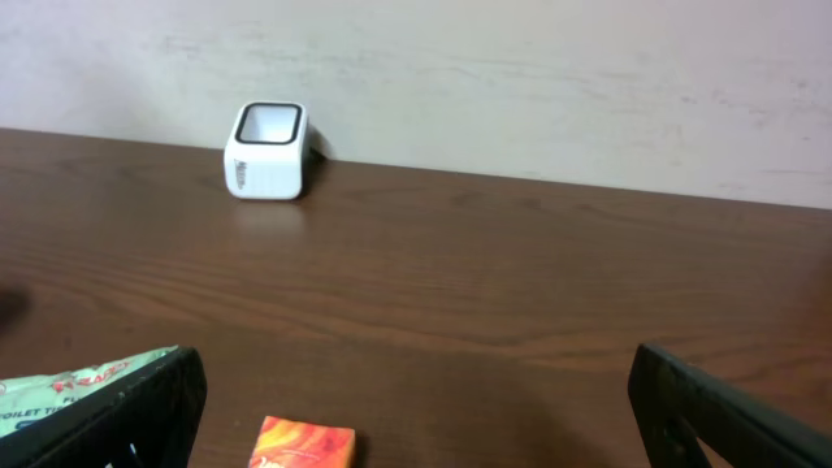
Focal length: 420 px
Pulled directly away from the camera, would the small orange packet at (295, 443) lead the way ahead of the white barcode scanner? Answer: no
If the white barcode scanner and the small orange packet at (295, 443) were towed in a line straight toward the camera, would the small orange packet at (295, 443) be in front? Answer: yes
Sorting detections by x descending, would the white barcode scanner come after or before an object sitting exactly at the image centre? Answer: after
